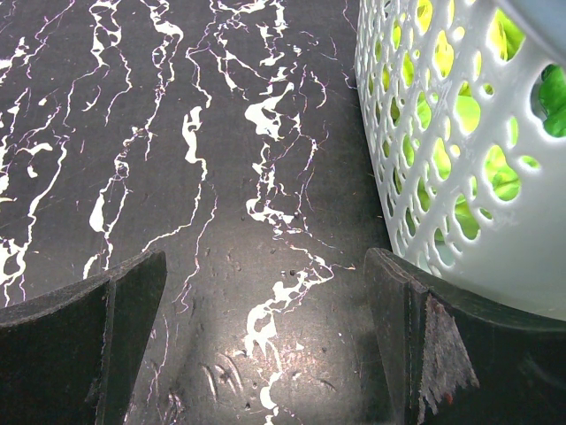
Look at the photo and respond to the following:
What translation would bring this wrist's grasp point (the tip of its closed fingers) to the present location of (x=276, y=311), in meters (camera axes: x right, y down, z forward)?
(0.004, 0.035, 0.038)

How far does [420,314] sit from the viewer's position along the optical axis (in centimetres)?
9.4

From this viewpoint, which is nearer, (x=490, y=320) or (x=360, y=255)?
(x=490, y=320)

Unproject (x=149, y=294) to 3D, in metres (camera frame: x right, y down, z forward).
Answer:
(-0.049, 0.029, 0.128)

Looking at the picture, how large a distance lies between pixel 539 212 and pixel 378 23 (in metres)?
0.14

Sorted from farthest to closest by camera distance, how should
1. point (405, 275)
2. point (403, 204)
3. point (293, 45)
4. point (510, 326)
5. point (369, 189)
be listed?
point (293, 45)
point (369, 189)
point (403, 204)
point (405, 275)
point (510, 326)

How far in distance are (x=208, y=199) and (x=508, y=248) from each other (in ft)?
0.57

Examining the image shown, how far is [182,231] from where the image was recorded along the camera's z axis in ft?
0.69

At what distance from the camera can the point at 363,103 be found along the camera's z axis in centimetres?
23.0

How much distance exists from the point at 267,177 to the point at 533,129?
0.555ft

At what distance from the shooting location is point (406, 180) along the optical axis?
15.2cm

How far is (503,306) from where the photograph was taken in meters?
0.08

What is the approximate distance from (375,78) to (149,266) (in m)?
0.15

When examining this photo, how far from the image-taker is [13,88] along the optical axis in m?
0.27

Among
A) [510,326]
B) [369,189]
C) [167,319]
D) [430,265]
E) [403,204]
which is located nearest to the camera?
[510,326]

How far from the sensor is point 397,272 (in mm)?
112

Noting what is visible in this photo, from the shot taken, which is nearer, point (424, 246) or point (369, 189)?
point (424, 246)

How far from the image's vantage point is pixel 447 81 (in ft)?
0.35

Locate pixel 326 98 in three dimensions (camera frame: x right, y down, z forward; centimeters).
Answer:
(3.3, -8.8, 26.2)

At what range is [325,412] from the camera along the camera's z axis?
16.5 centimetres

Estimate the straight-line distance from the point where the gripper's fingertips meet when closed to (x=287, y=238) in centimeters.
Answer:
6.0

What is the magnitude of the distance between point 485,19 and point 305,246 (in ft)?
0.47

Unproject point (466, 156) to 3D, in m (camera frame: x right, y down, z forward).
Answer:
(0.053, -0.017, 0.099)

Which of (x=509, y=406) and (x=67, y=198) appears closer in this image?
(x=509, y=406)

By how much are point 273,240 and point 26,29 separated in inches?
12.07

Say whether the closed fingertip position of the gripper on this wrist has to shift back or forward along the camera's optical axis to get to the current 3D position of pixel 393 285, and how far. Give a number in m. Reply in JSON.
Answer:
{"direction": "back", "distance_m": 0.037}

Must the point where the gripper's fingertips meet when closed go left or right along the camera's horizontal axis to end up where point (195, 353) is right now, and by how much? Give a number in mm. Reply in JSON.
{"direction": "left", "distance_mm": 37}
